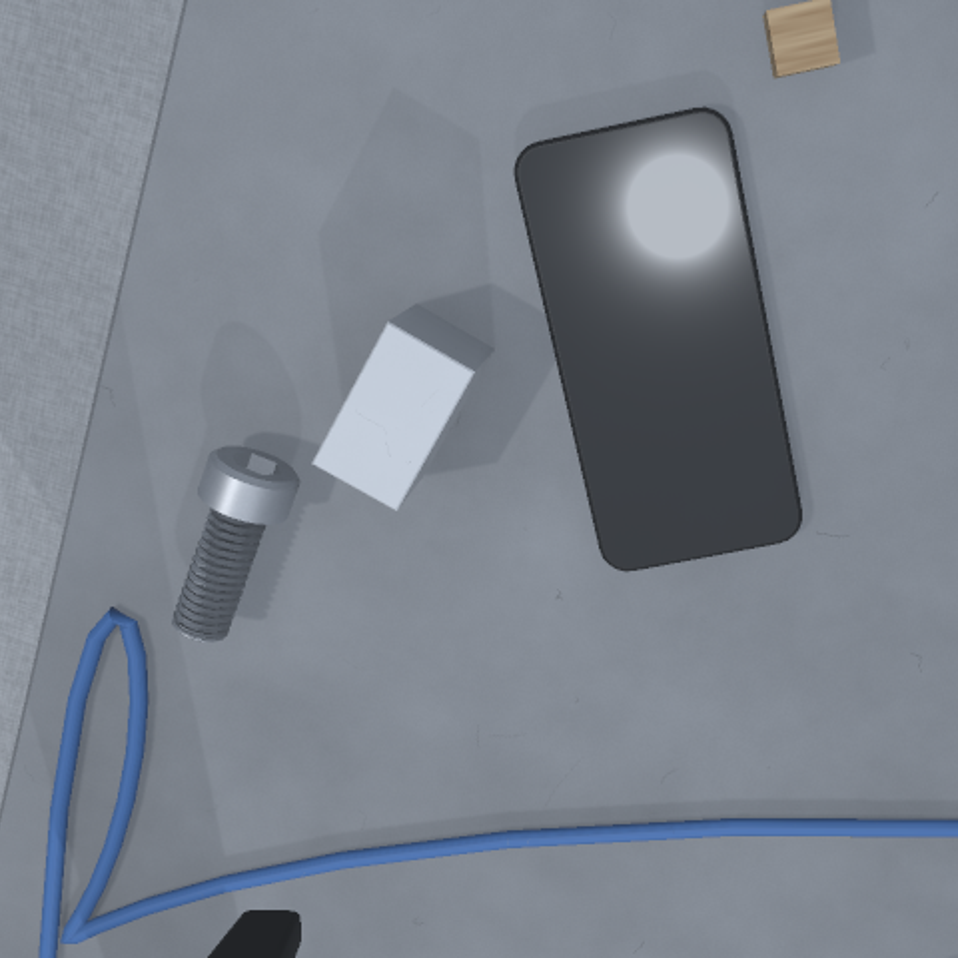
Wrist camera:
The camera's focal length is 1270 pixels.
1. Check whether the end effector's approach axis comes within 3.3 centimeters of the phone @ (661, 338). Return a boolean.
true
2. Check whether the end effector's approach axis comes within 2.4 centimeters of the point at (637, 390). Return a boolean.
true
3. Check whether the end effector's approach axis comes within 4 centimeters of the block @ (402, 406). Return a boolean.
false
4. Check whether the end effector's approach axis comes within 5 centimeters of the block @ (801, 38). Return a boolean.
false
